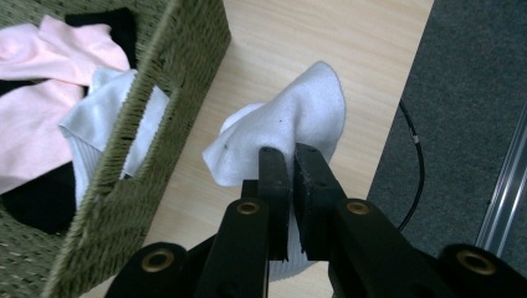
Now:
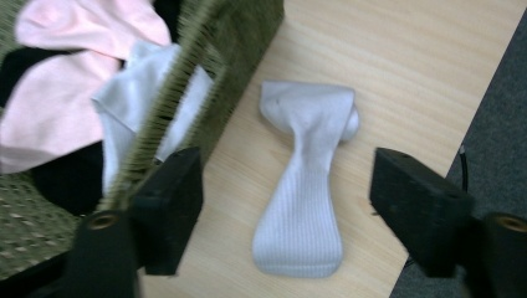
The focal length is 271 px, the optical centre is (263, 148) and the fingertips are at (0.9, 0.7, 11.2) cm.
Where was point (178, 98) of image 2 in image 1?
[137, 121]
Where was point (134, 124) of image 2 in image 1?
[101, 144]
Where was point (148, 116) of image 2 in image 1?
[110, 138]
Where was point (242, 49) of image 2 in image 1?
[193, 71]
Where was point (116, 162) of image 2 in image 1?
[86, 179]
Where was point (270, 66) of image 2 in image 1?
[221, 82]
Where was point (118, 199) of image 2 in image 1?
[90, 210]
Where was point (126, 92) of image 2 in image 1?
[91, 116]
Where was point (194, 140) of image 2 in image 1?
[156, 154]
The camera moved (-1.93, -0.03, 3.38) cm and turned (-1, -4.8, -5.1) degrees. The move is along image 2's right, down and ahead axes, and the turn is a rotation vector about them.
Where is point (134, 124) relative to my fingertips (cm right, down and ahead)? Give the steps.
Match in image 1: (101, 144)
Lens distortion: small
Corrected for the turn = (101, 144) rotated by (1, 4.8, 5.1) degrees = (131, 127)
Disparity in x = 131 - 134 = -3 px, too small to triangulate
Depth ~ 21.5 cm
Right of the camera = (x - centre x) * depth / focal length = (134 - 263) * 21.5 / 271 = -10.2 cm
Down from the camera = (y - centre y) * depth / focal length = (124 - 148) * 21.5 / 271 = -1.9 cm
Offset = (right, down, depth) - fingertips = (-10.2, -1.9, 21.5) - (0.9, 0.7, 11.2) = (-11.1, -2.6, 10.3) cm
Between the fingers? no
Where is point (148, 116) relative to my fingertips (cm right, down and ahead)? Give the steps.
Match in image 1: (110, 138)
Lens distortion: small
Corrected for the turn = (110, 138) rotated by (1, 4.8, 5.1) degrees = (140, 122)
Disparity in x = 140 - 148 = -8 px, too small to triangulate
Depth ~ 13.5 cm
Right of the camera = (x - centre x) * depth / focal length = (148 - 263) * 13.5 / 271 = -5.7 cm
Down from the camera = (y - centre y) * depth / focal length = (116 - 148) * 13.5 / 271 = -1.6 cm
Offset = (right, down, depth) - fingertips = (-5.7, -1.6, 13.5) - (0.9, 0.7, 11.2) = (-6.6, -2.3, 2.3) cm
Between the fingers? no
